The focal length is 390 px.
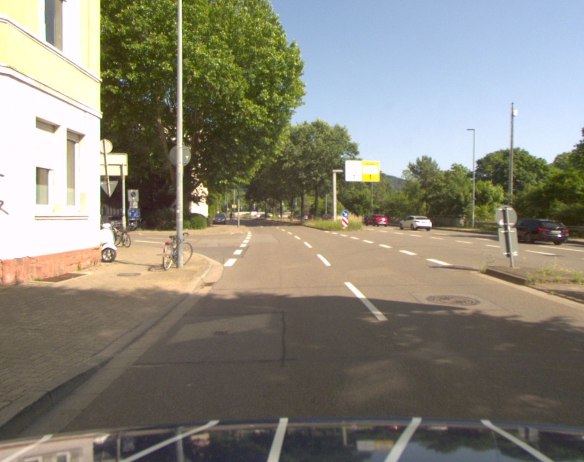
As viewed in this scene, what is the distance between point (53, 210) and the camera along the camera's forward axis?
8.85 meters

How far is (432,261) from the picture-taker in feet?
41.4

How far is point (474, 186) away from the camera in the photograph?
4014cm

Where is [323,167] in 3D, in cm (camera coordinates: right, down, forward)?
(400, -810, 5029)

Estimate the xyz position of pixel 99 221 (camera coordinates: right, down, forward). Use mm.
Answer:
(-5351, -247, 10767)

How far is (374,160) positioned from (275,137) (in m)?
13.8

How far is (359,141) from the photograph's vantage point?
4470 cm

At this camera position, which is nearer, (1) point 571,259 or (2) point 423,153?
(1) point 571,259

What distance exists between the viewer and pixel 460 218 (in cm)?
4369

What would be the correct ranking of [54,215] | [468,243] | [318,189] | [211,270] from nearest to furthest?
[54,215]
[211,270]
[468,243]
[318,189]

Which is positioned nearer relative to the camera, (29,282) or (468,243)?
(29,282)

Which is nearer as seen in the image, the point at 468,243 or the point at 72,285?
the point at 72,285

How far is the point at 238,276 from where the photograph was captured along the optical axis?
10.7 m

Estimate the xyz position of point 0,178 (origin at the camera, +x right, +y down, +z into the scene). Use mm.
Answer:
(-5498, -993, 7266)

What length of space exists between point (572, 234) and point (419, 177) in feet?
117

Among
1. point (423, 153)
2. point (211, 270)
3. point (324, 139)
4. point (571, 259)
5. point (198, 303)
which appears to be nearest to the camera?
point (198, 303)

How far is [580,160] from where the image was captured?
26.4 metres

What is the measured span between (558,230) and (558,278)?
14313 mm

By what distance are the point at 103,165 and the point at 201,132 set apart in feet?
69.8

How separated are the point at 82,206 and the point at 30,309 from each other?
414 cm

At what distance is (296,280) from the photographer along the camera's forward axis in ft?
31.8

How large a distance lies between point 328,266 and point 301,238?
11.9m

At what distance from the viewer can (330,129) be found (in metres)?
44.5
